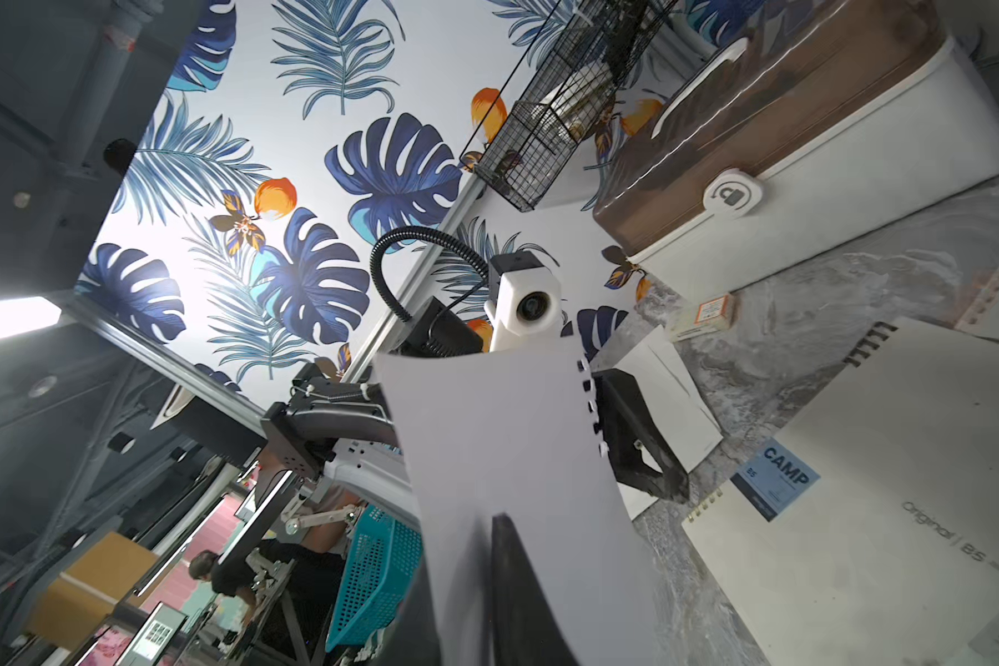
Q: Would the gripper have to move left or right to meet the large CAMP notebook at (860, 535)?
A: right
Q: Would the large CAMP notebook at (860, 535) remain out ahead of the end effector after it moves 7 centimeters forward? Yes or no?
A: yes
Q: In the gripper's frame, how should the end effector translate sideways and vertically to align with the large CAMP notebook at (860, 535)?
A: right 29.0 centimeters, then down 17.0 centimeters
